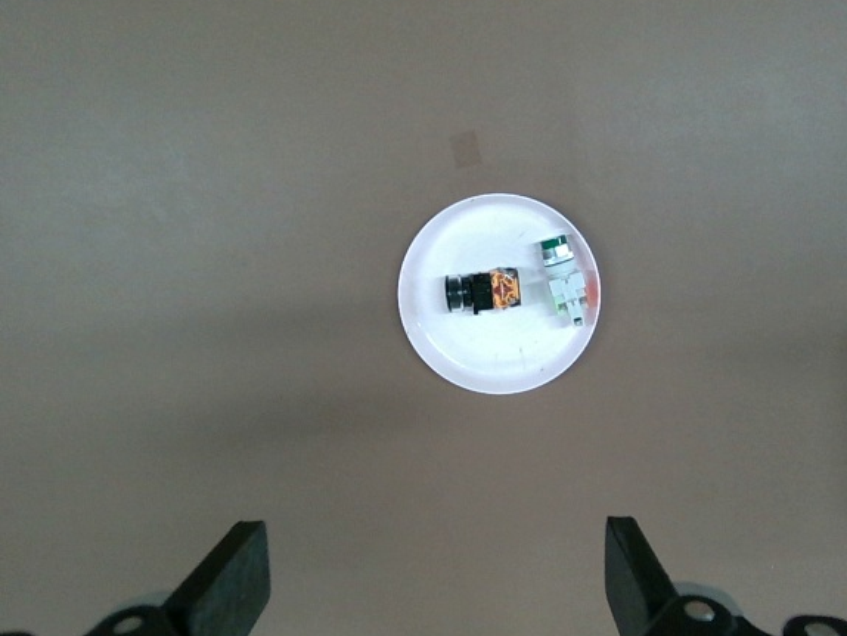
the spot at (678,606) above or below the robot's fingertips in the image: Below.
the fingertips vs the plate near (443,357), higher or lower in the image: Lower.
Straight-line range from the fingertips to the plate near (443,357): 15 inches.
